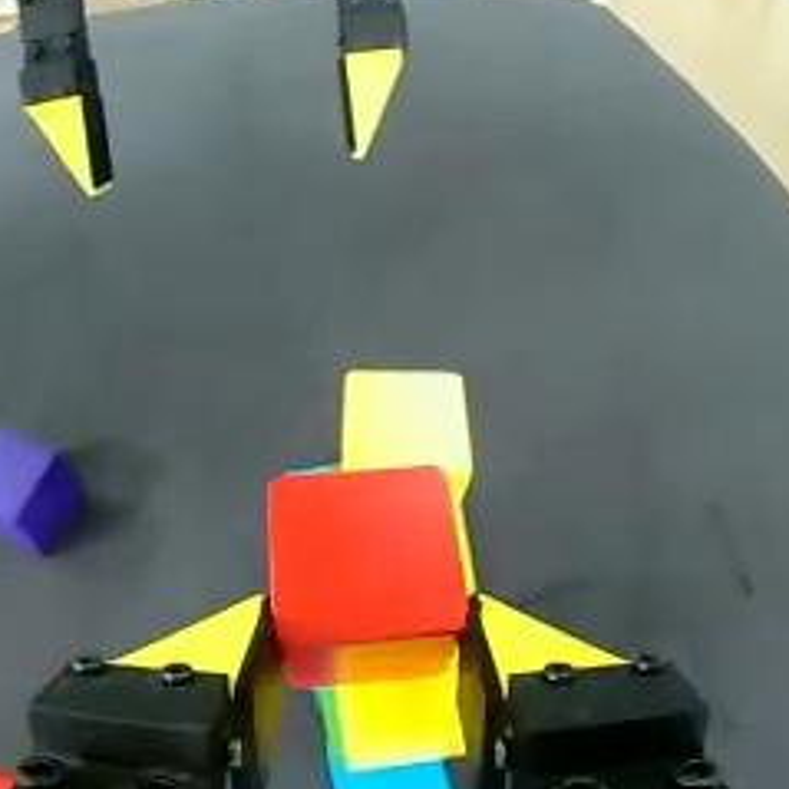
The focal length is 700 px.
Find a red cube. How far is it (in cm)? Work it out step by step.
Pixel: (368, 572)
Edges: (268, 579), (456, 546)
Size in pixels = √((456 − 268)² + (579 − 546)²) = 191 px
Actual size ≈ 2.9 cm
Distance = focal length × actual size ÷ size in pixels = 700 × 2.9 ÷ 191 = 10.6 cm
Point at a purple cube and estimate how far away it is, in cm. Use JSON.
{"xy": [24, 493], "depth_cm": 20.8}
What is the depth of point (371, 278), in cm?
32.5
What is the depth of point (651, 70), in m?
0.500
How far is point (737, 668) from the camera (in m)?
0.211
